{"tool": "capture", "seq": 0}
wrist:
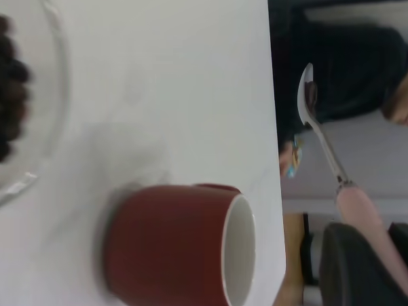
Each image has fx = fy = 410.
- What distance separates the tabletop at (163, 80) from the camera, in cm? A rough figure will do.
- ~38cm.
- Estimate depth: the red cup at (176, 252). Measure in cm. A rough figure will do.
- ~26cm.
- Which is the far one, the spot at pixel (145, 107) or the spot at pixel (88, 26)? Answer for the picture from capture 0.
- The spot at pixel (145, 107).
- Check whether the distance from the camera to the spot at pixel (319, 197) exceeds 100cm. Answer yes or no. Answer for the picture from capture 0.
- Yes.
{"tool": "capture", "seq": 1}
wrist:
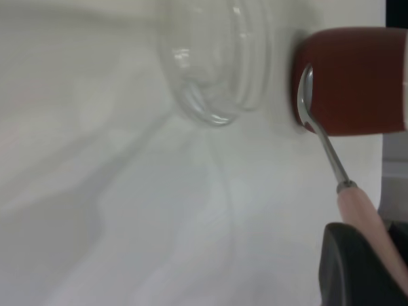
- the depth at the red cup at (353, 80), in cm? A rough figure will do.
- ~32cm.
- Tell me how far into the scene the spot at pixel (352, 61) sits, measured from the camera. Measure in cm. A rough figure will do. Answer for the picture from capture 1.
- ~32cm.
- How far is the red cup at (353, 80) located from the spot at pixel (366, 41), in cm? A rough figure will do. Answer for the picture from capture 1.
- ~3cm.
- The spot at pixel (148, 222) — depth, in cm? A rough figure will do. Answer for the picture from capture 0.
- ~27cm.
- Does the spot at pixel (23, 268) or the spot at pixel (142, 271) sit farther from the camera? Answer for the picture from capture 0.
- The spot at pixel (142, 271).
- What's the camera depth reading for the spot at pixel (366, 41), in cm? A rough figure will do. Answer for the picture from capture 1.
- ~33cm.
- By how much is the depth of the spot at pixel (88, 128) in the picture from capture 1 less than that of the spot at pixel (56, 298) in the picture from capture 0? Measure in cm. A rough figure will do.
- 8cm.
